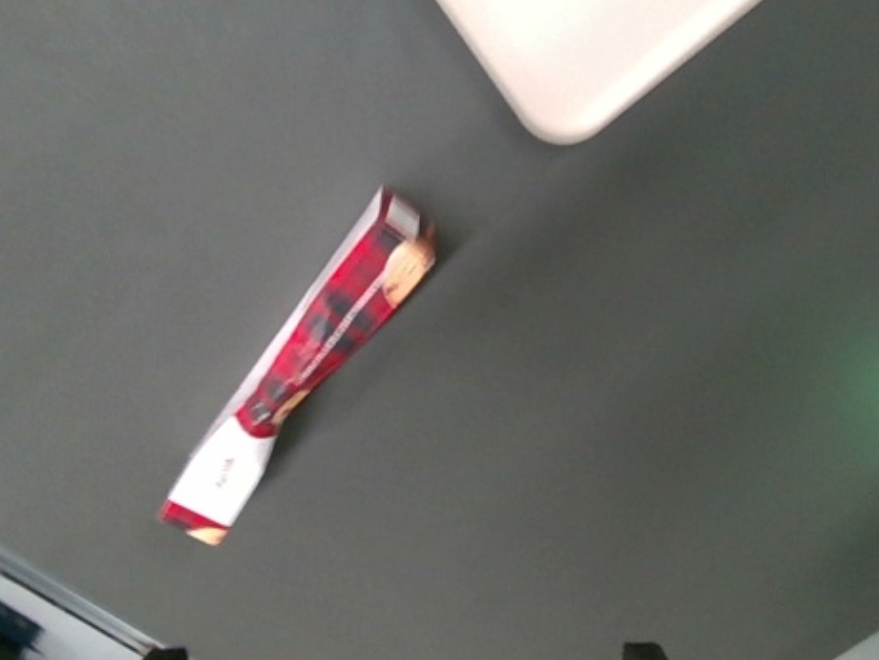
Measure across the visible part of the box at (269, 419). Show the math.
True span ≈ 28.0 cm
Edges: (188, 534), (417, 211)
Span in the image = sqrt((417 - 188)^2 + (534 - 211)^2) = 396 px
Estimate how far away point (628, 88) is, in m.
0.465
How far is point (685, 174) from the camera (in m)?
0.496
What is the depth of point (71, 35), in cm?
42.1
